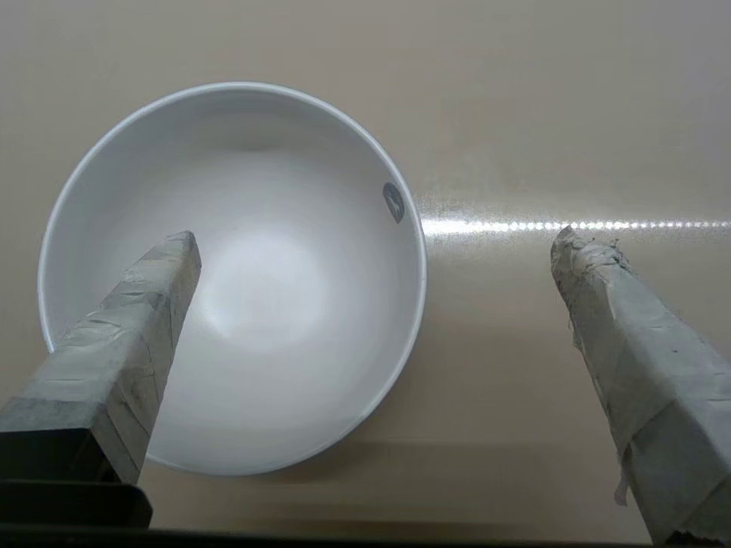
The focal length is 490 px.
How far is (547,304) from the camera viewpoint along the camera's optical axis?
0.658 feet

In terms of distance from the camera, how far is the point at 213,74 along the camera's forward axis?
21.5 centimetres

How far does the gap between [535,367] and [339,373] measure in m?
0.082

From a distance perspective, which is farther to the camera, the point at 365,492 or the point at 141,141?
the point at 365,492

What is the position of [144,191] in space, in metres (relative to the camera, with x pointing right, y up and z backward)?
(-0.075, 0.028, -0.163)

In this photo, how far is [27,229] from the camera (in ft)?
0.674

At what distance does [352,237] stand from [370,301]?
0.086ft

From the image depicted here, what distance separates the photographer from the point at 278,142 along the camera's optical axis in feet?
0.552

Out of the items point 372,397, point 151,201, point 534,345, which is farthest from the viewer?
point 534,345

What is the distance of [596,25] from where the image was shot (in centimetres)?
21.7

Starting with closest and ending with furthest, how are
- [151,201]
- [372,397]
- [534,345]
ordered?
[372,397] → [151,201] → [534,345]

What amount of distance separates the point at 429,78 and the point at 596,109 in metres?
0.072

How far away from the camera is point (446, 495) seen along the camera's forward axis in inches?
7.49

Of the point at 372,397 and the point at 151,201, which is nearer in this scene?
the point at 372,397

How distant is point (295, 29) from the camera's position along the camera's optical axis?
21.8cm

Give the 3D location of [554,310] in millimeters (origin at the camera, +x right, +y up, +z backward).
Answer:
(75, -15, -200)

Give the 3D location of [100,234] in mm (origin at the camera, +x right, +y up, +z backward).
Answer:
(-85, 13, -154)

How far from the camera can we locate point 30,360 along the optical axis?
19.7 centimetres

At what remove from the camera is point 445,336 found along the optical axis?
199 mm

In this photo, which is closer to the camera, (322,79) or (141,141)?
(141,141)

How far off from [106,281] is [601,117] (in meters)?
0.204

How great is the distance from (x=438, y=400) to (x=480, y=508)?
0.141ft
